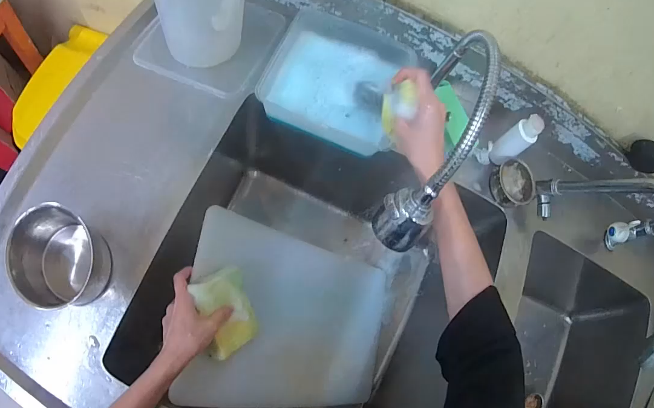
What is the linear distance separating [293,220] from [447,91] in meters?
0.41

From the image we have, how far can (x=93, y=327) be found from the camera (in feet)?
1.26

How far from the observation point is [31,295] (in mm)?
384

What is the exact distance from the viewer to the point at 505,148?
0.54m

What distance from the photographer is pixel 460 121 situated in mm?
568

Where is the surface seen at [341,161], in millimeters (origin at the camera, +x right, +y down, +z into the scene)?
(27, -77, 682)

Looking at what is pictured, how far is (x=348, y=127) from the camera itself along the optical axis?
0.52 m

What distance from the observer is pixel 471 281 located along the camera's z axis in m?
0.38

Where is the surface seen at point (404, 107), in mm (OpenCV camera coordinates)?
(91, -109, 412)

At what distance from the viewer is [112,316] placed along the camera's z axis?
0.40 meters

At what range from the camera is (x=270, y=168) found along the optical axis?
2.529 ft

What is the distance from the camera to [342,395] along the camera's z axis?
655 mm

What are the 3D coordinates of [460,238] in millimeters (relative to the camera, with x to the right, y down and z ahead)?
(149, 39, 394)
